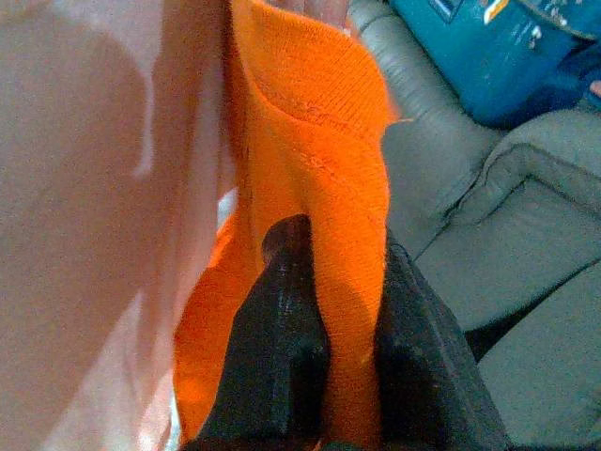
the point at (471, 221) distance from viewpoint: 68.1 centimetres
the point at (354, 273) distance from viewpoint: 6.2 centimetres
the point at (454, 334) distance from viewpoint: 6.1 centimetres
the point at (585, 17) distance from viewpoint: 51.9 centimetres
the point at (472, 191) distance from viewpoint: 65.7 centimetres
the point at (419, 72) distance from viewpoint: 79.6 centimetres
